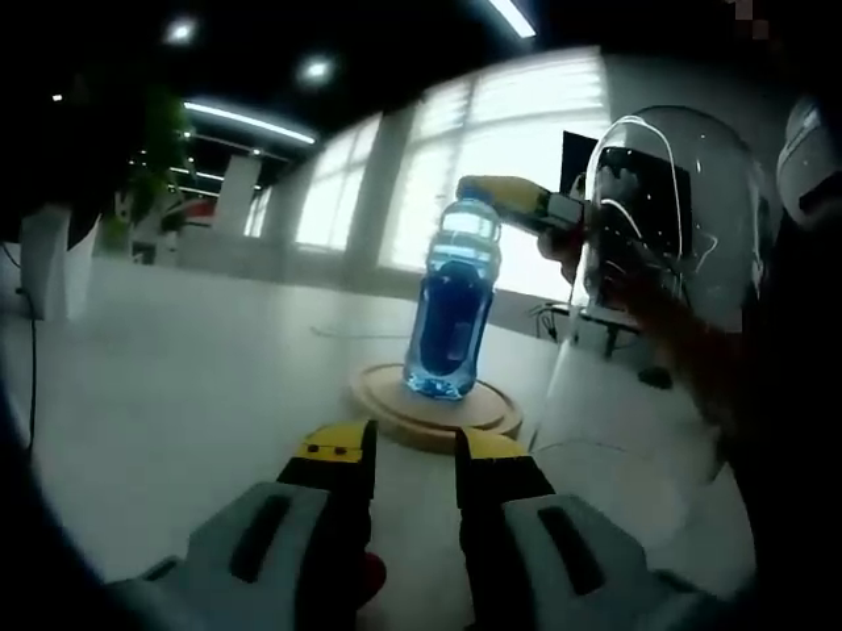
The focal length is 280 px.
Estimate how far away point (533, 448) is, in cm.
20.2
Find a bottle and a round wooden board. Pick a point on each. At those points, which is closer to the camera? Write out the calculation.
Bottle: at (463, 255), depth ≈ 23.2 cm
Round wooden board: at (425, 423), depth ≈ 19.8 cm
Depths: 19.8 < 23.2
Answer: round wooden board
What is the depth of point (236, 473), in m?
0.10
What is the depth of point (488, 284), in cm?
24.1
